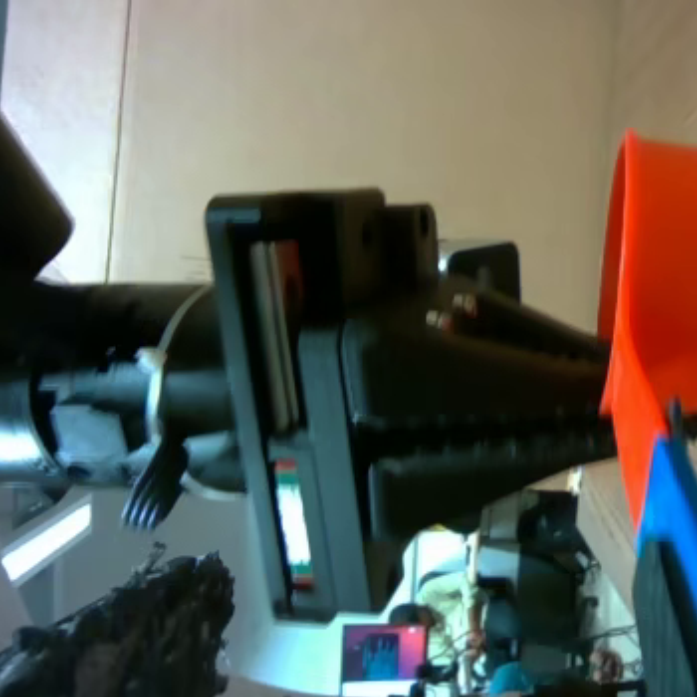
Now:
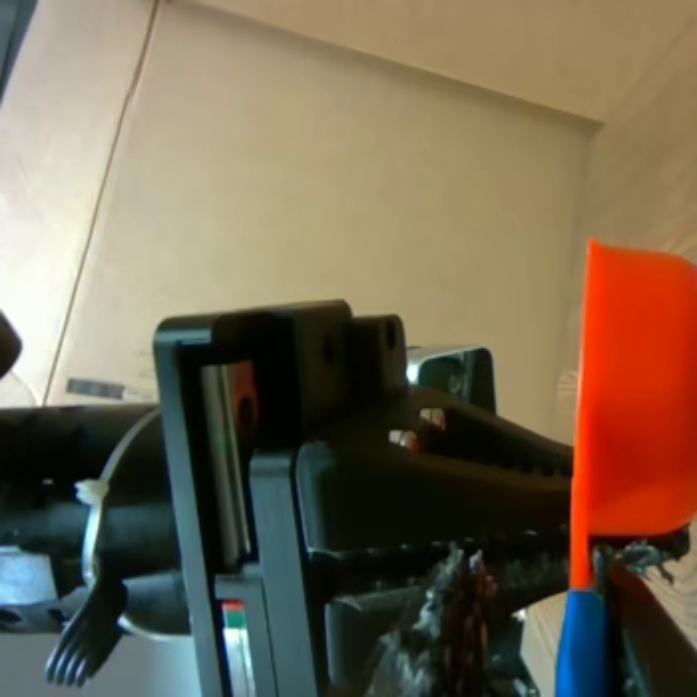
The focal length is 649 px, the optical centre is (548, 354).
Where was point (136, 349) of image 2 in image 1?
[178, 253]
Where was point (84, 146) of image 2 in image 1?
[97, 46]
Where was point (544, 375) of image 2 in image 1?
[585, 255]
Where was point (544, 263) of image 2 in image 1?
[579, 137]
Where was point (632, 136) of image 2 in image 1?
out of view
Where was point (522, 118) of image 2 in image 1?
out of view
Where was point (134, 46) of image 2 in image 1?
out of view
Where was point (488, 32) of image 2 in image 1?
out of view
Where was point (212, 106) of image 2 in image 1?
out of view
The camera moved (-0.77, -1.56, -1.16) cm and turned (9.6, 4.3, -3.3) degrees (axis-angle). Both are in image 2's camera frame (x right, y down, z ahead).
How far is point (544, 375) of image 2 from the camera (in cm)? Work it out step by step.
In image 1: (585, 255)
Lens distortion: small
With the camera's turn undone = (585, 255) rotated by (-9.6, -4.3, 3.3) degrees = (538, 365)
Parallax in y = 365 - 375 = -10 px
Pixels from centre = 365 - 354 = 11 px
Depth = (focal length * move down - pixels from centre * move ahead) / parallax = (649 * (-1.56) - 11 * (-1.16)) / (-10) = (-1012.44 - (-12.76)) / (-10) = -999.68 / (-10) = 100.0 cm
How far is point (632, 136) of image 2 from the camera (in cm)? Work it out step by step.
In image 1: out of view, so can't triangulate
Depth by eye ~ 81.8 cm
